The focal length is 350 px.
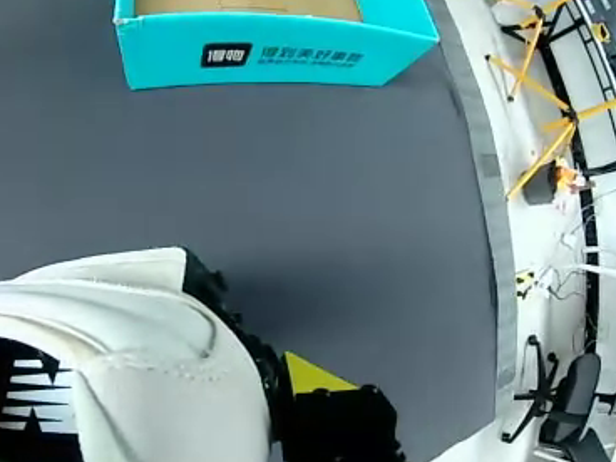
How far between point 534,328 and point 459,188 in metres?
1.864

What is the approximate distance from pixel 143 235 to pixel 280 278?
18.6cm

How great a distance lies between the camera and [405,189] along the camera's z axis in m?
0.550

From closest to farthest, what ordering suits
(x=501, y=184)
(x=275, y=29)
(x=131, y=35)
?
(x=131, y=35)
(x=275, y=29)
(x=501, y=184)

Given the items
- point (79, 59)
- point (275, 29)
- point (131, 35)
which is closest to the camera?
point (131, 35)

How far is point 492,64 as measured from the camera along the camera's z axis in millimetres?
1917

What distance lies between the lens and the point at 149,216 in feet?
1.323

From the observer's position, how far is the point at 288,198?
47.4cm

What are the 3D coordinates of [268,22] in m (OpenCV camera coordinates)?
(-0.035, -0.222, 0.327)

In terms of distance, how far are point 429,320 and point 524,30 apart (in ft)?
8.859

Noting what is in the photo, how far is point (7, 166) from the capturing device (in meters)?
0.330

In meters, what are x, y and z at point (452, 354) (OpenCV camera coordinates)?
(0.266, 0.218, 0.570)

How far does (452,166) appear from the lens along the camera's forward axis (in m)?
0.598

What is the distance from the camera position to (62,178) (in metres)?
0.362

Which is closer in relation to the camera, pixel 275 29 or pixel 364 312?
pixel 275 29

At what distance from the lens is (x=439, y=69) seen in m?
0.616

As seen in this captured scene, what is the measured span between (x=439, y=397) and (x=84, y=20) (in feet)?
2.808

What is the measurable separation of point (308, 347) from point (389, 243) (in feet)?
0.641

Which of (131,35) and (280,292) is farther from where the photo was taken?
(280,292)

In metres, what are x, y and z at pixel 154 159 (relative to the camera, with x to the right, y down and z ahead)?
(-0.193, -0.091, 0.410)

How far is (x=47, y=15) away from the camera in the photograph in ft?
1.155

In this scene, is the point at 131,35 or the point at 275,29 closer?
the point at 131,35

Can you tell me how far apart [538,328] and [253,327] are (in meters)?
2.194
